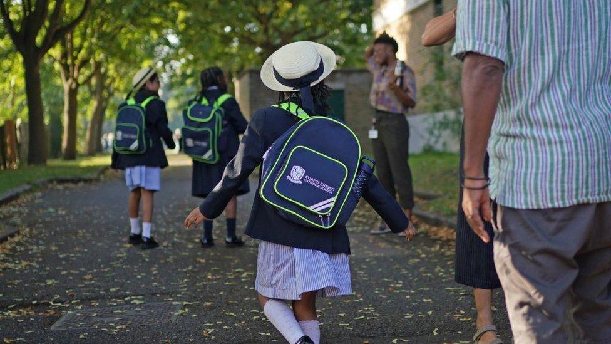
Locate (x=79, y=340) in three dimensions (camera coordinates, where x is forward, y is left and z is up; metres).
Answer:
(5.04, 1.35, -1.01)

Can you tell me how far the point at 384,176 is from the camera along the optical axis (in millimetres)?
9141

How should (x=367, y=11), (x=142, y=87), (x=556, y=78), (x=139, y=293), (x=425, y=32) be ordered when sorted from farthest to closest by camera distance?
1. (x=367, y=11)
2. (x=142, y=87)
3. (x=139, y=293)
4. (x=425, y=32)
5. (x=556, y=78)

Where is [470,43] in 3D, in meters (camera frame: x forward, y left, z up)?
(2.52, -0.49, 0.38)

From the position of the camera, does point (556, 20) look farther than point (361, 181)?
No

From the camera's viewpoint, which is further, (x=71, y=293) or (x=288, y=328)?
(x=71, y=293)

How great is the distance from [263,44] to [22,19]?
8346mm

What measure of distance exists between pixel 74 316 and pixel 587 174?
13.5 ft

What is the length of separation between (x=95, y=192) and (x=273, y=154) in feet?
43.3

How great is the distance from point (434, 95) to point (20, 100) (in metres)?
38.2

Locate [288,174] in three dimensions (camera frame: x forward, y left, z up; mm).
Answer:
(3764, 74, -11)

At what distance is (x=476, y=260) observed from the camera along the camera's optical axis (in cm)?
415

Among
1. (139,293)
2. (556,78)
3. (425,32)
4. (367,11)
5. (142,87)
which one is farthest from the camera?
(367,11)

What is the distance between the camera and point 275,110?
4.05 metres

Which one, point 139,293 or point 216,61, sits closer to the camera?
point 139,293

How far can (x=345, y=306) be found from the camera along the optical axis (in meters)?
5.80

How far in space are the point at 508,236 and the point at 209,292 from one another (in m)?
4.10

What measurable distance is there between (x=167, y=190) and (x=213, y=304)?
11.1 meters

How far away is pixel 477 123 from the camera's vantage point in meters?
2.52

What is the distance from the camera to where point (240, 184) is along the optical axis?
3.99 meters

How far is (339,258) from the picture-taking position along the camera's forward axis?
4.01 meters

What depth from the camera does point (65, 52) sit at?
100 feet

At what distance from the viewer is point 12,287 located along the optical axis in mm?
6703
